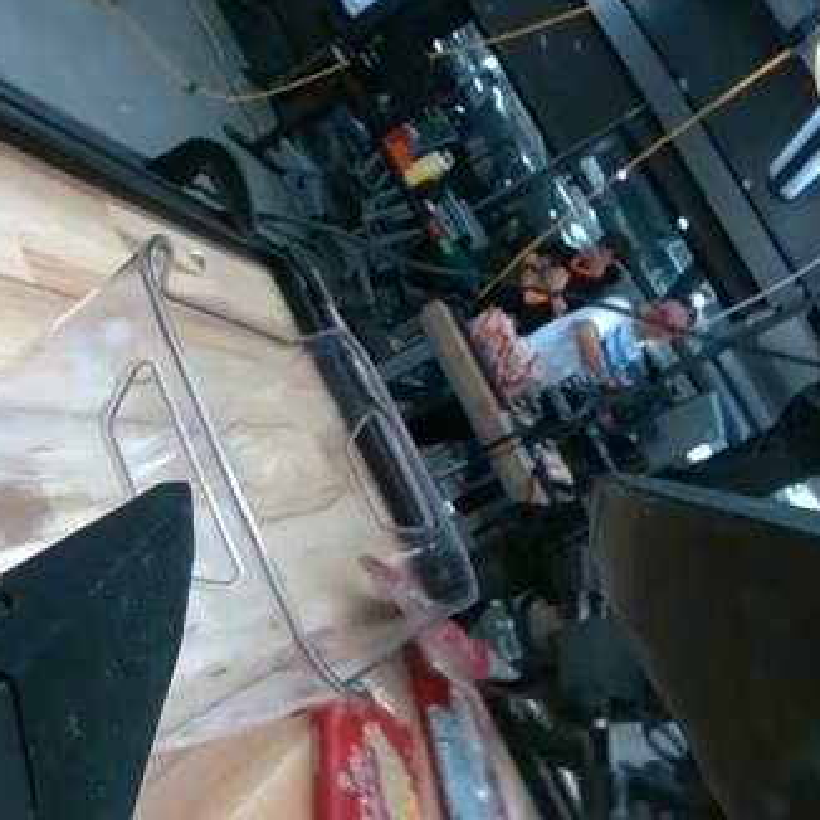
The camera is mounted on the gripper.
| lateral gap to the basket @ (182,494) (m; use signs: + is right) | -0.027 |
